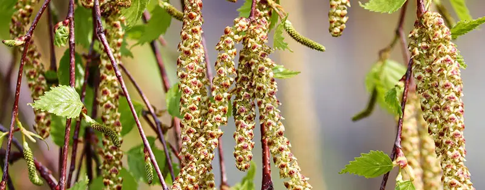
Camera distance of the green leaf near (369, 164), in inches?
I'd say 11in.

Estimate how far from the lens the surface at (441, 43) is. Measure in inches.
The surface at (441, 43) sits about 10in away.

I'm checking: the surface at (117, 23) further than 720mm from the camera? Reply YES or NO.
NO

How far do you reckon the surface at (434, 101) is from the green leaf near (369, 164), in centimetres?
I'd say 3cm.

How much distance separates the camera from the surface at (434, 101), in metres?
Depth: 0.25m.

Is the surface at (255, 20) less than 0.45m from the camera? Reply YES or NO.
YES

